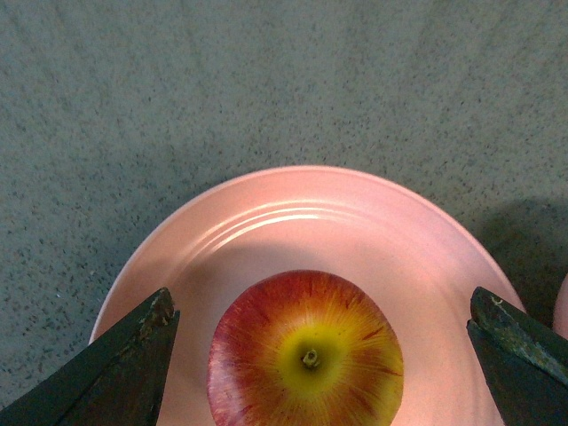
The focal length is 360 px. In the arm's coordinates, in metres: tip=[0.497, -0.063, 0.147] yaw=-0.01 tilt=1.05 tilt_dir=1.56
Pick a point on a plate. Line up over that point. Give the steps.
Plate: at (303, 222)
Where the gripper would land: (306, 315)
Gap right in the picture ~ 0.004 m
Gap up in the picture ~ 0.069 m
Picture right, in the arm's axes = (cos(yaw), sin(yaw)) = (cos(-0.01), sin(-0.01)) = (1.000, -0.010)
Picture up, in the arm's axes = (-sin(yaw), cos(yaw)) = (0.010, 1.000)
Move = gap right * picture right + gap up * picture up = 0.004 * (1.000, -0.010) + 0.069 * (0.010, 1.000) = (0.005, 0.069) m
Target = tip + move = (0.497, -0.063) + (0.005, 0.069) = (0.502, 0.006) m
Length of the move = sqrt(0.005**2 + 0.069**2) = 0.069 m
Lined up before moving (within 0.02 m)? 0.069 >= 0.02, so no
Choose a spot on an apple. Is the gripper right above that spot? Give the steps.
Apple: at (306, 354)
Where the gripper would land: (306, 315)
Gap right in the picture ~ -0.001 m
Gap up in the picture ~ -0.012 m
Picture right, in the arm's axes = (cos(yaw), sin(yaw)) = (cos(-0.01), sin(-0.01)) = (1.000, -0.010)
Picture up, in the arm's axes = (-sin(yaw), cos(yaw)) = (0.010, 1.000)
Move = gap right * picture right + gap up * picture up = -0.001 * (1.000, -0.010) + (-0.012) * (0.010, 1.000) = (-0.001, -0.012) m
Target = tip + move = (0.497, -0.063) + (-0.001, -0.012) = (0.496, -0.075) m
Length of the move = sqrt((-0.001)**2 + (-0.012)**2) = 0.012 m
Lined up (within 0.02 m)? 0.012 < 0.02, so yes
